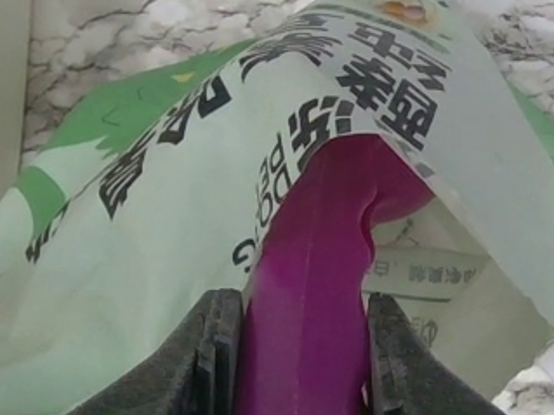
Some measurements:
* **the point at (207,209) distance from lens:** 17.9 cm
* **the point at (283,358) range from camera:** 12.1 cm
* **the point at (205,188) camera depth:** 18.1 cm
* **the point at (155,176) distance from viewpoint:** 19.2 cm
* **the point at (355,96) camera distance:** 16.5 cm
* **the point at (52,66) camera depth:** 40.0 cm
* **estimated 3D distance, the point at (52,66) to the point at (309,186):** 27.3 cm
